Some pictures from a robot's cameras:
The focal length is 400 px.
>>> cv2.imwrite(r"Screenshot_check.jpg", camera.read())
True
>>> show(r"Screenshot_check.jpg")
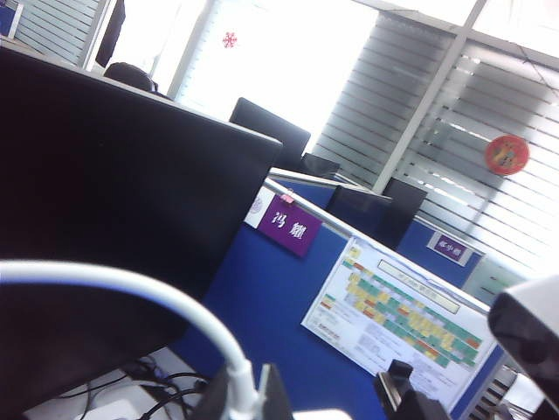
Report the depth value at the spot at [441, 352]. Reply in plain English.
It's 0.676 metres away.

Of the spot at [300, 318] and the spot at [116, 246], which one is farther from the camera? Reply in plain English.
I'd go with the spot at [300, 318].

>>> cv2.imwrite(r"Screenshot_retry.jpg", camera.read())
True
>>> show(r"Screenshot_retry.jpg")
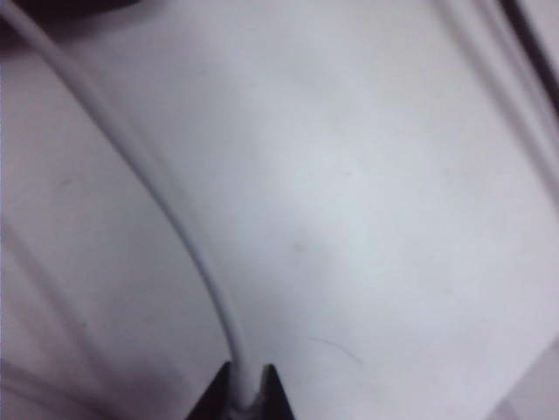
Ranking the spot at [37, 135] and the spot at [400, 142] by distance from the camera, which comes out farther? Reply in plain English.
The spot at [400, 142] is the farther one.

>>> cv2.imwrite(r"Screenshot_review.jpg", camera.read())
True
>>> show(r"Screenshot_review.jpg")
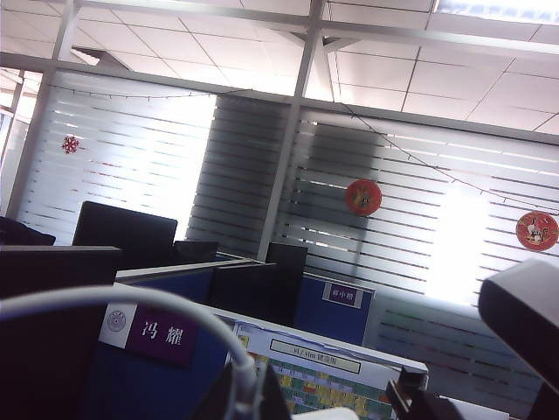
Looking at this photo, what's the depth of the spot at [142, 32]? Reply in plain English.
Estimated at 3.285 metres.

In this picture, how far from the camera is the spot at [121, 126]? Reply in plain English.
Around 2.247 metres.

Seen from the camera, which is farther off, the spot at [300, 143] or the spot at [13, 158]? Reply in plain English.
I think the spot at [13, 158].

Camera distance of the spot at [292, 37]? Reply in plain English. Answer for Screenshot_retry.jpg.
It's about 0.140 metres away.

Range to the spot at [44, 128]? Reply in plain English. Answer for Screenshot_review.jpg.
Its depth is about 2.335 metres.

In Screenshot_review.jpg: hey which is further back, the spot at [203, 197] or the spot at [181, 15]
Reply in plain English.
Probably the spot at [181, 15].

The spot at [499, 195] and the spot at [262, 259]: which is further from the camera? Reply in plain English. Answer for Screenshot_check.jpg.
I think the spot at [499, 195].

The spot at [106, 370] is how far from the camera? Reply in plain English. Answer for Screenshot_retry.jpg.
0.117 metres, roughly.

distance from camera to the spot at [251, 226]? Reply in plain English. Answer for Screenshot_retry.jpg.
About 0.131 metres.

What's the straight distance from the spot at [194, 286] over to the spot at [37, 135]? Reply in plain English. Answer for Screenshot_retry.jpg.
~0.064 metres

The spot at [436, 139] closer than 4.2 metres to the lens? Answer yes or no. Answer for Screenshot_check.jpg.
yes

